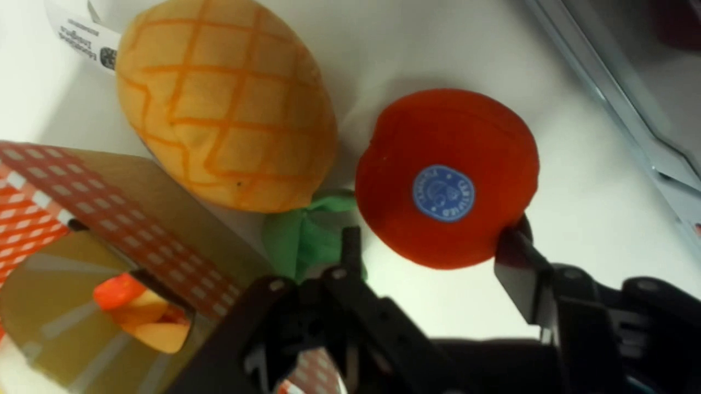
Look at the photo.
nearest to cam (the round red plush located at column 449, row 180|the spot at pixel column 10, row 229) ... The round red plush located at column 449, row 180
nearer item, the spot at pixel column 82, row 50 vs the spot at pixel column 124, row 334 ... The spot at pixel column 124, row 334
line length the round red plush located at column 449, row 180 to the spot at pixel column 678, row 65 ... 8 cm
the orange pineapple plush located at column 224, row 104 camera range ... 15 cm
